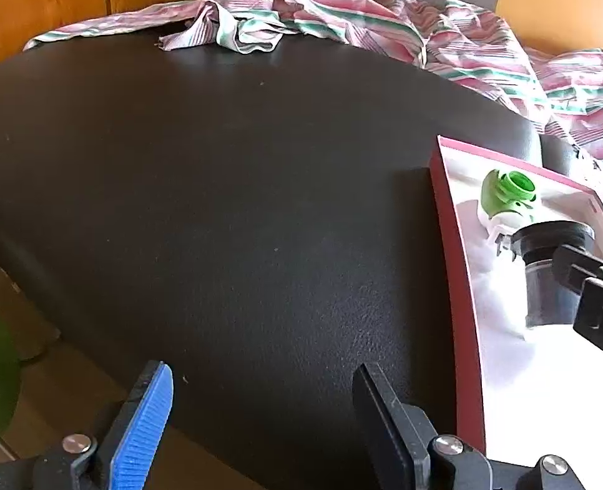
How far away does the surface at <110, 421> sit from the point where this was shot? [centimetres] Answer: 7.8 centimetres
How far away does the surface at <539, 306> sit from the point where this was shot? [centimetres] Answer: 18.5 centimetres
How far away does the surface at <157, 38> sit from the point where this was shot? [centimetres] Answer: 52.6 centimetres
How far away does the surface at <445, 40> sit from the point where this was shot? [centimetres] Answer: 65.3 centimetres
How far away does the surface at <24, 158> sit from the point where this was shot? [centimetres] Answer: 28.8 centimetres
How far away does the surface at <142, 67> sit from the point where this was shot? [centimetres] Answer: 43.8 centimetres
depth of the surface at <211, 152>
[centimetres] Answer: 30.8 centimetres
